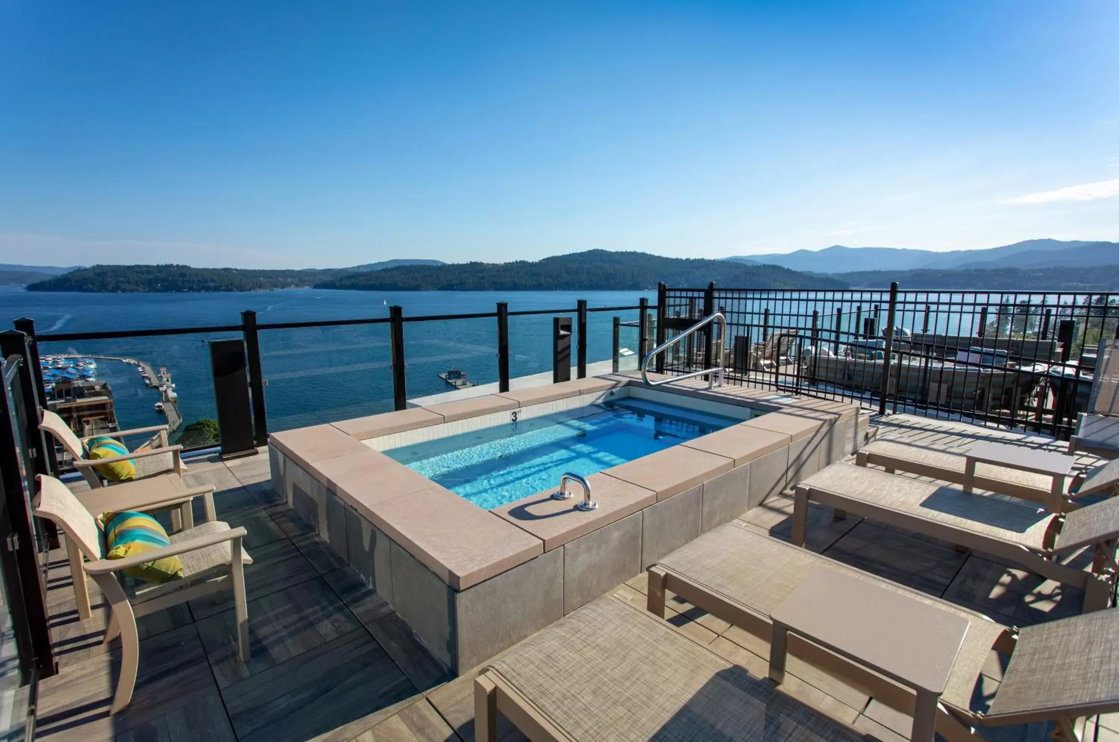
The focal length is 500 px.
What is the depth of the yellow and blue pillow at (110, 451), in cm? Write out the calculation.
Edge pixels: (84, 442), (134, 478)
True size ~ 35.5 cm
Size in pixels = sqrt((134 - 84)**2 + (478 - 442)**2) = 62 px
Distance from the camera = focal length * true size / size in pixels = 500 * 35.5 / 62 = 286.3 cm
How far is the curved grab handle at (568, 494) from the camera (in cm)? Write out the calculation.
Edge pixels: (555, 491), (596, 509)
True size ~ 22.3 cm
Size in pixels = sqrt((596 - 555)**2 + (509 - 491)**2) = 45 px
Distance from the camera = focal length * true size / size in pixels = 500 * 22.3 / 45 = 247.8 cm
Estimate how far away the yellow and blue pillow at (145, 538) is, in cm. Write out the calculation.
Edge pixels: (106, 557), (178, 557)
True size ~ 27.5 cm
Size in pixels = 178 - 106 = 72 px
Distance from the camera = focal length * true size / size in pixels = 500 * 27.5 / 72 = 191.0 cm
